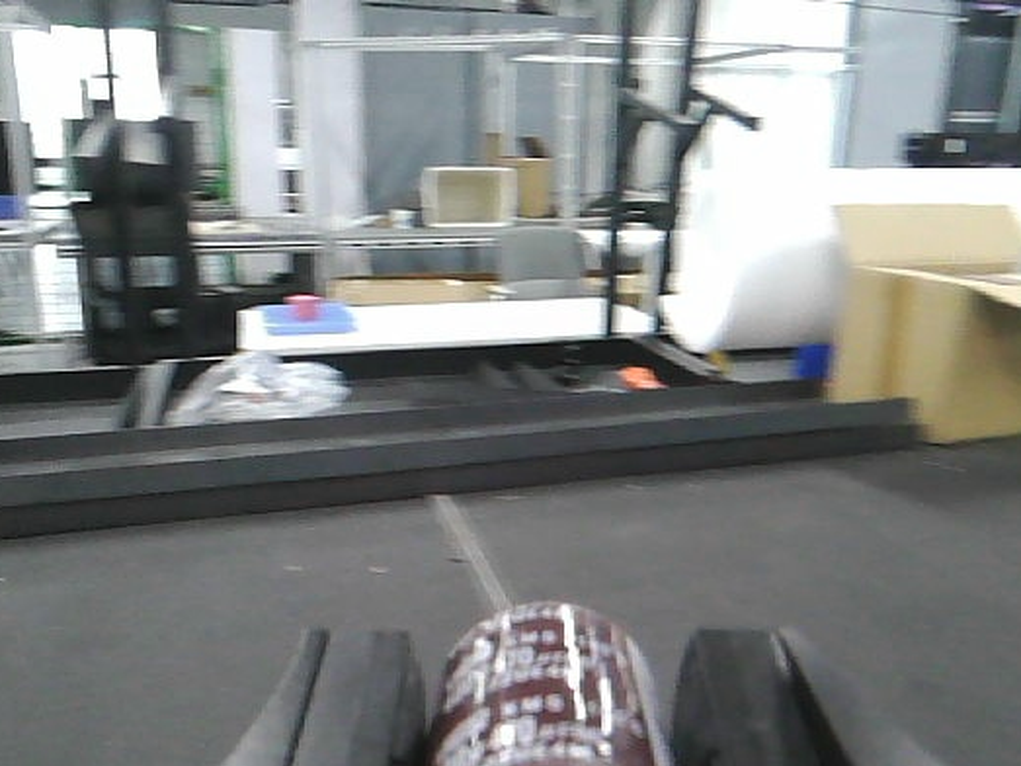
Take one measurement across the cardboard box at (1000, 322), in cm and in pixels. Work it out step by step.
Actual span ≈ 34.5 cm
Edge pixels: (1000, 206), (1000, 434)
Apparent span = 434 - 206 = 228 px
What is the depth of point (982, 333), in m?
1.25
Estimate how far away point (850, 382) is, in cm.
139.7
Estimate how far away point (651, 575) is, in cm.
96.7
